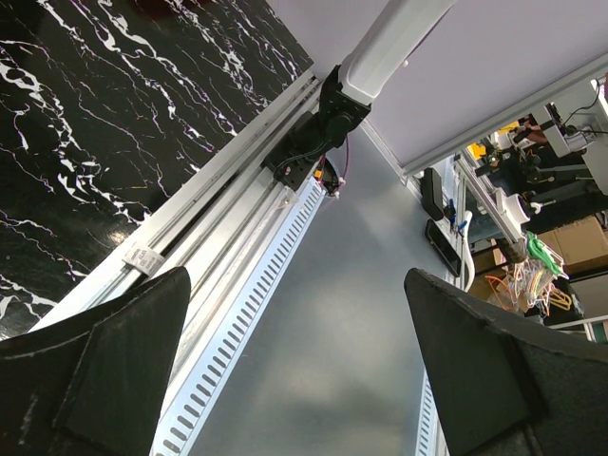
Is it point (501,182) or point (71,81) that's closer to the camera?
point (71,81)
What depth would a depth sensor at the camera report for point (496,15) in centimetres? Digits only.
68.0
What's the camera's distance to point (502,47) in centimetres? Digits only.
70.8
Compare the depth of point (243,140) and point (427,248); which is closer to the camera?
point (243,140)
